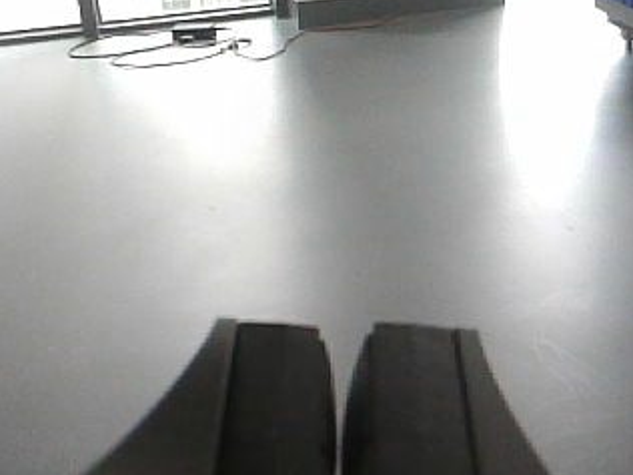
Is the gap between the camera and pixel <575, 283> smaller than 1 metre? -> Nope.
Is pixel <355, 185> located more distant from the camera compared to pixel <297, 385>? -> Yep.
How much distance separates the camera from pixel <61, 365>? (in metres) A rough figure will do. -> 1.8 metres.
Which one is deeper in the image, pixel <471, 139> or pixel <351, 73>? -> Pixel <351, 73>.
Camera-to-pixel <357, 203> range? (in metres) A rough figure will do. -> 2.3 metres.
How far from pixel <471, 139> is pixel <355, 185>? (in metres) A rough figure will do. -> 0.4 metres.
If you measured straight from pixel <61, 365> to pixel <297, 385> with a ruler, what would you get? (in metres) A rough figure will do. -> 1.8 metres.
